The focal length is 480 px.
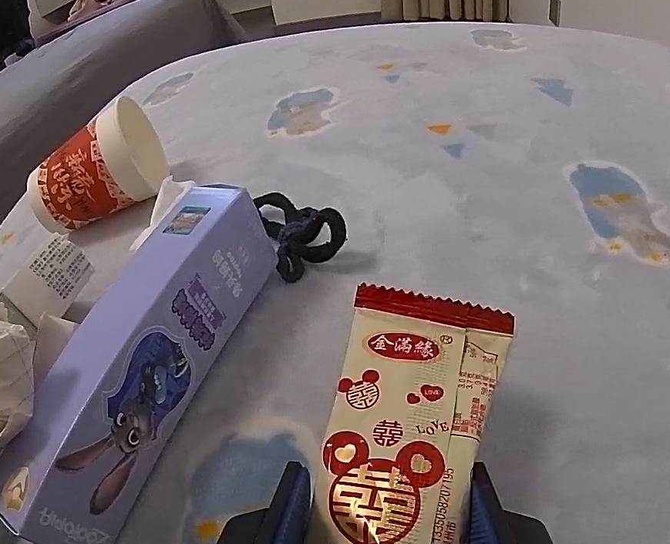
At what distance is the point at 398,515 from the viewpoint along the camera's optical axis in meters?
0.10

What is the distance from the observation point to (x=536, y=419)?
0.484ft

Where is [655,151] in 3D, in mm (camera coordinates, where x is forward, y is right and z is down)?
(258, 207, -93)

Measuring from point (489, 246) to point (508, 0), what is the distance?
6.614ft

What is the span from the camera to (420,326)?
12.9cm

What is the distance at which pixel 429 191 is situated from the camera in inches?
9.79

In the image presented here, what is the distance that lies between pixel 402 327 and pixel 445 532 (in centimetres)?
5.7

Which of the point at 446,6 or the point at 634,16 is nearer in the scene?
the point at 634,16

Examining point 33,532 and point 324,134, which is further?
point 324,134

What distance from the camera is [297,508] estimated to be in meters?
0.10

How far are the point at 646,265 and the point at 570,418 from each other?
96 mm

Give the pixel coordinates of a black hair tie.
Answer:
(304, 238)

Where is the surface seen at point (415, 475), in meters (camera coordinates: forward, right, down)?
(0.101, 0.018, 0.046)

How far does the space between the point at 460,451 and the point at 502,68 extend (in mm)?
366

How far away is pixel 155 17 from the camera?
1007 mm

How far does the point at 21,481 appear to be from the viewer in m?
0.12

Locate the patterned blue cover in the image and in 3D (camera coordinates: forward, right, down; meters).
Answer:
(652,346), at (0.158, 0.127, 0.025)

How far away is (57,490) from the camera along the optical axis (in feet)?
0.39

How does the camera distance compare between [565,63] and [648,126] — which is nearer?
[648,126]

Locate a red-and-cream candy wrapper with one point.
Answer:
(398,477)
